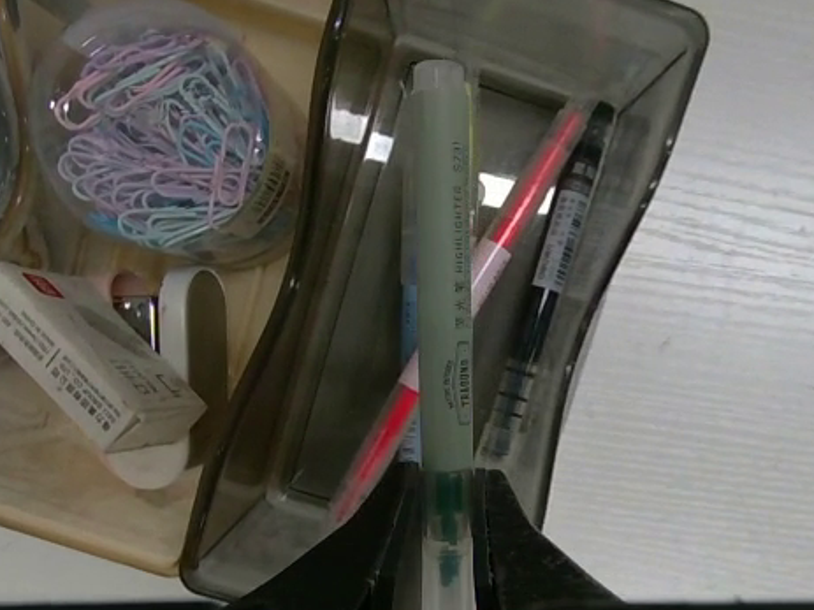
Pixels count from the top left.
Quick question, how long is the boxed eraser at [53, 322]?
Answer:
59 millimetres
